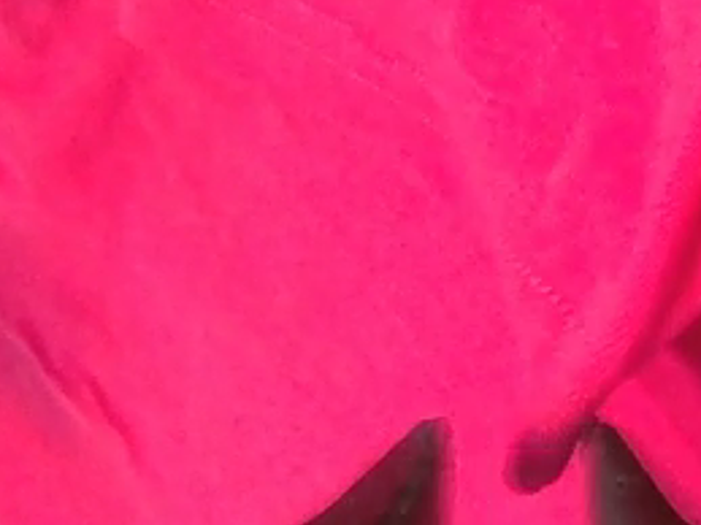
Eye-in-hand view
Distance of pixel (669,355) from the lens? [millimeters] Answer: 164 millimeters.
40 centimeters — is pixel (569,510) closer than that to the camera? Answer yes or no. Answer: Yes.
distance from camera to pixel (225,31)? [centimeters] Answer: Somewhere near 22.2 centimeters.
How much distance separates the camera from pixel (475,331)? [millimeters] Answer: About 197 millimeters from the camera.
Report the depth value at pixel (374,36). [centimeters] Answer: I'd estimate 19.5 centimeters.
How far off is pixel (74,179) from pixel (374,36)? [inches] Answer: Best guess: 4.9 inches.
